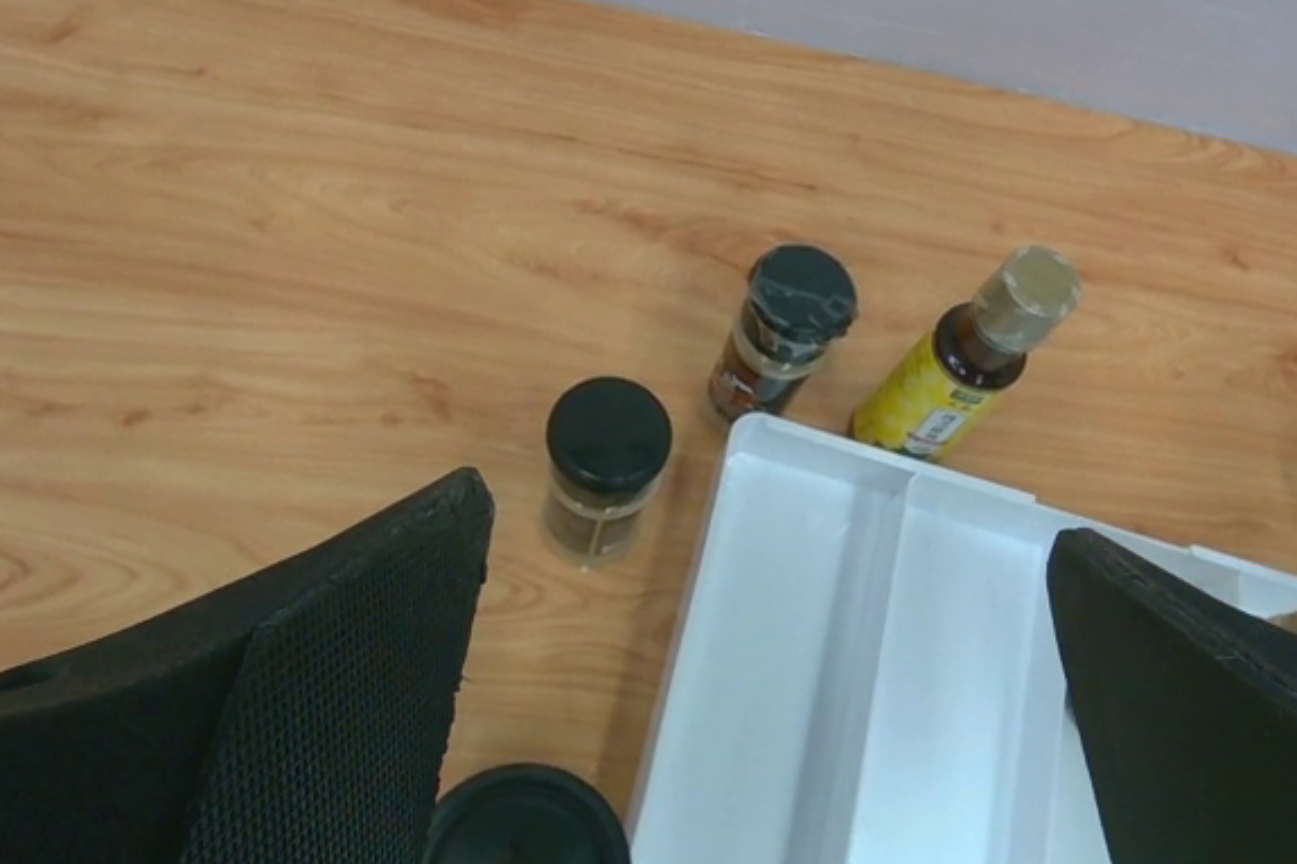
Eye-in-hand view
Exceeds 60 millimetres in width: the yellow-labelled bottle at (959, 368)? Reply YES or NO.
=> NO
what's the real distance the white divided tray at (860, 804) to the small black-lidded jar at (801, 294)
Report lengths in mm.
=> 203
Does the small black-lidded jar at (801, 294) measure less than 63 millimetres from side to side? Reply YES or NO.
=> YES
